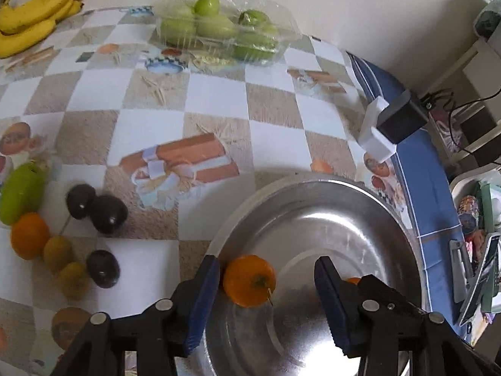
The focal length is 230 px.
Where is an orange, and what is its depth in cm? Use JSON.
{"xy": [248, 285], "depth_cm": 14.2}
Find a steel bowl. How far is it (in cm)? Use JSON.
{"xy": [386, 213], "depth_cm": 21.7}
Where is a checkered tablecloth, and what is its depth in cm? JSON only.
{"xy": [219, 95], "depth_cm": 22.9}
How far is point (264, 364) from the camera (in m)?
0.151
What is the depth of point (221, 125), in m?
0.216
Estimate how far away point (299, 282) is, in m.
0.188
